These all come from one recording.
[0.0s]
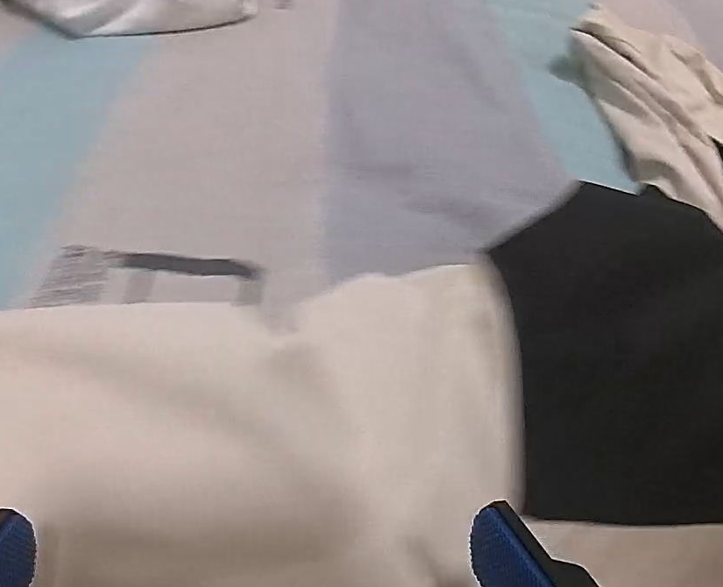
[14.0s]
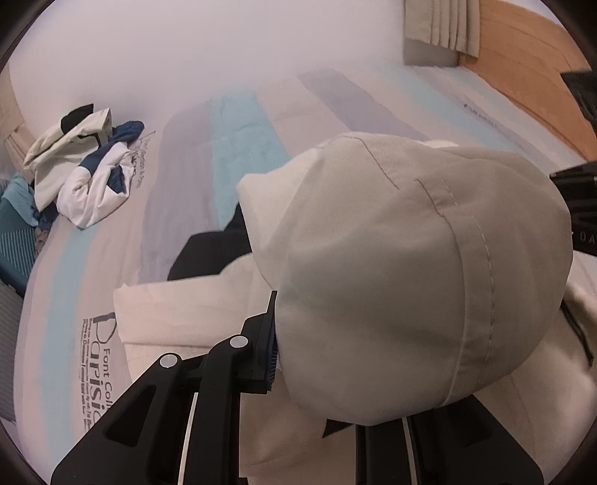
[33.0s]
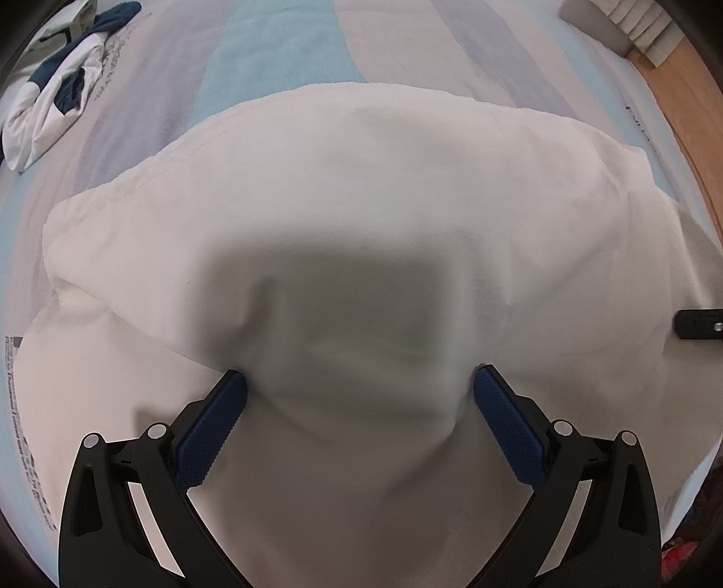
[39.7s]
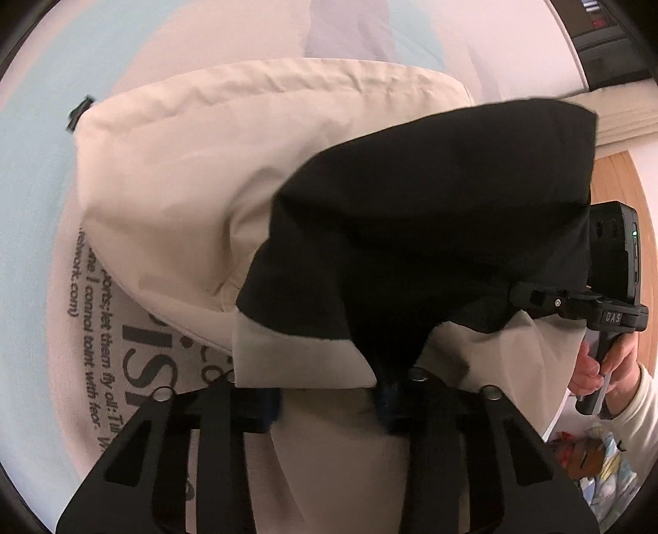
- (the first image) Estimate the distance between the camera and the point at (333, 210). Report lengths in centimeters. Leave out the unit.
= 26.4
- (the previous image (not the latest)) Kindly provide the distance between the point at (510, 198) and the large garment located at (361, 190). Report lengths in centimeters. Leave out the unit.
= 7.5
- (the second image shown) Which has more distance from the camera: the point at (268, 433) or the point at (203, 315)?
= point at (203, 315)
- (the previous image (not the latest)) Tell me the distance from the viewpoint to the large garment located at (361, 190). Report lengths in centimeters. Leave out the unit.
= 11.4
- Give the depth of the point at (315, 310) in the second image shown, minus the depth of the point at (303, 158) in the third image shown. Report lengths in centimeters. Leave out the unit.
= -4.4
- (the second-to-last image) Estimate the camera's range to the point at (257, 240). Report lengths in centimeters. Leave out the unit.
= 10.8
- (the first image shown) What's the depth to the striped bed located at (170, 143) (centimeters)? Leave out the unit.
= 28.9
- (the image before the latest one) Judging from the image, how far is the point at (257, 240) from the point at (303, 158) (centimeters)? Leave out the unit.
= 4.4
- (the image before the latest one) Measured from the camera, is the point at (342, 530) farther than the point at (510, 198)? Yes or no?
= no
